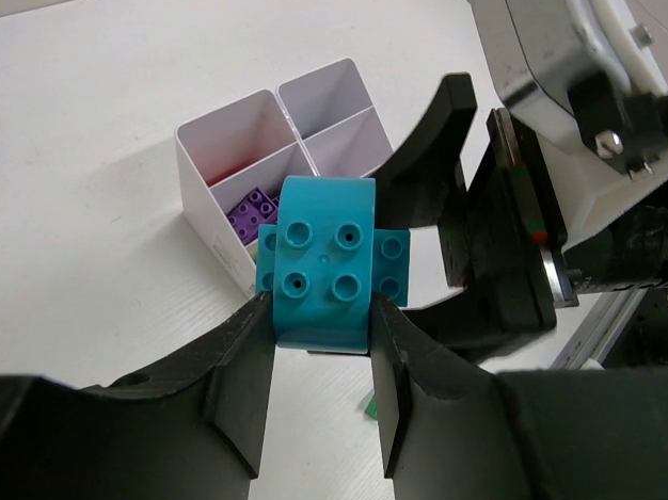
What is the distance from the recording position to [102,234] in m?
0.401

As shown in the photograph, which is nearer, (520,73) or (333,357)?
(520,73)

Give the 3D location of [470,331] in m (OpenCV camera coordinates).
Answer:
(0.047, 0.028, 0.143)

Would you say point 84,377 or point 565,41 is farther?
point 84,377

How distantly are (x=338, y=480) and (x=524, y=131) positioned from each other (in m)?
0.348

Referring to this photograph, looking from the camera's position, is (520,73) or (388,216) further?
(388,216)

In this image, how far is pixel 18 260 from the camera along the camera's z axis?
370 millimetres

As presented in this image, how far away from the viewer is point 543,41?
0.314 ft

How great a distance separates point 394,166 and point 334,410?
0.286 meters

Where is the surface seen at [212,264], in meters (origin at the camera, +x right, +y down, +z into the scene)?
(-0.122, 0.015, 0.421)

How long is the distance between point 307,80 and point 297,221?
11.46 inches

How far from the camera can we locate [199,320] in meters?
0.397

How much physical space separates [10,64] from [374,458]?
54.8 cm

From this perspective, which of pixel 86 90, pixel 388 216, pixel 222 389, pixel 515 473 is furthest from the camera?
pixel 86 90

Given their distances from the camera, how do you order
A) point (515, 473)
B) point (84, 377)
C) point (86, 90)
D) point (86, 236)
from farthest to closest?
1. point (86, 90)
2. point (86, 236)
3. point (84, 377)
4. point (515, 473)

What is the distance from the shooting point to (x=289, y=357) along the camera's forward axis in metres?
0.409

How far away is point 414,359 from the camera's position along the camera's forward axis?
0.084 m

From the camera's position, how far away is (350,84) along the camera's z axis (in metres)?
0.422

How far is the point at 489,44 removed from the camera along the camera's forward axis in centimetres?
10.9

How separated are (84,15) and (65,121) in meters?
0.151

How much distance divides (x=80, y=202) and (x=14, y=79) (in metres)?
0.158

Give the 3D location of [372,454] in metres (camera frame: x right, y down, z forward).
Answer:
(0.037, 0.197, 0.397)

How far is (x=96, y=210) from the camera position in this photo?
408 millimetres
